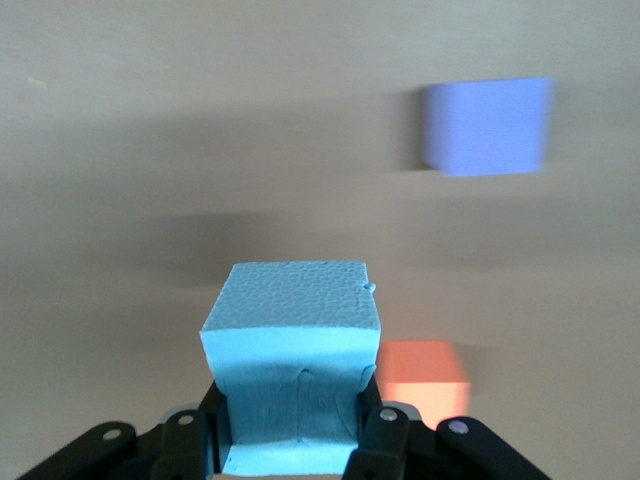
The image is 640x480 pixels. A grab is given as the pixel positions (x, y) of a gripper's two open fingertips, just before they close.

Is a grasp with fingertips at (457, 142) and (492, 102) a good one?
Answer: No

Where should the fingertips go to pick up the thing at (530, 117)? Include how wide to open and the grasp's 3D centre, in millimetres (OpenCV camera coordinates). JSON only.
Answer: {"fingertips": [[467, 180], [495, 63]], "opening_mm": 82, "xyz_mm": [115, -85, 280]}

